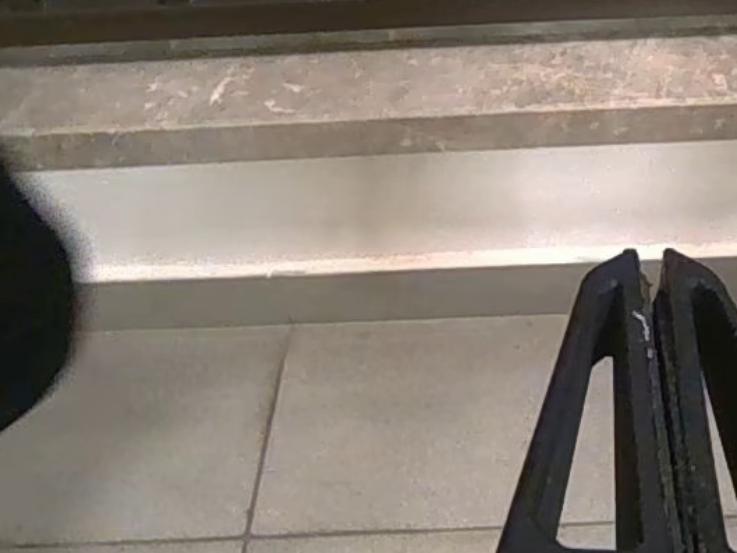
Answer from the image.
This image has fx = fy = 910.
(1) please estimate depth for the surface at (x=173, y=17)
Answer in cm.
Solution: Approximately 81.2 centimeters
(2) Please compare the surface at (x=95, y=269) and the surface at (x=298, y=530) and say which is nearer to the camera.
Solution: The surface at (x=298, y=530)
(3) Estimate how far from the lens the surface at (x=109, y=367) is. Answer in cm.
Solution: Approximately 99.0 centimeters
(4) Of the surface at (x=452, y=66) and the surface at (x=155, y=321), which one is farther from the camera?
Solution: The surface at (x=155, y=321)
